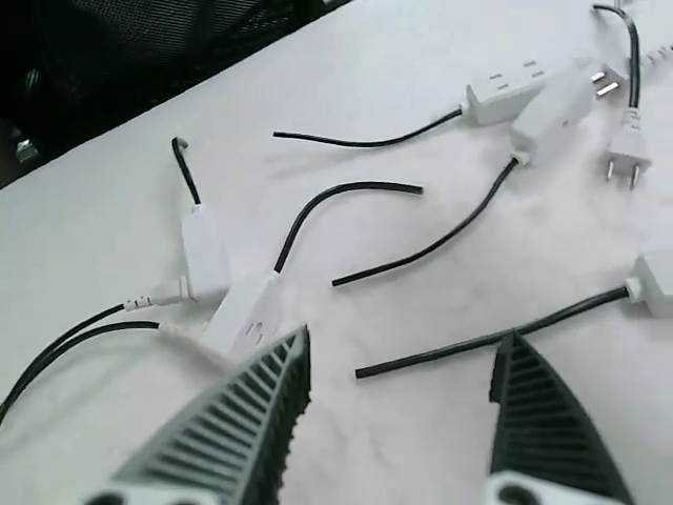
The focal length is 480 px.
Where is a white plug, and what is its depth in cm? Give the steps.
Pixel: (545, 125)
Endpoints: (533, 98), (570, 133)
Size in the image = √((570 − 533)² + (133 − 98)²) = 51 px
Actual size ≈ 2.7 cm
Distance = focal length × actual size / size in the image = 480 × 2.7 / 51 = 25.4 cm
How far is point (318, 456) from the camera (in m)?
0.203
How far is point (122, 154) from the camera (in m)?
0.327
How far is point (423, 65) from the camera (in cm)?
29.3
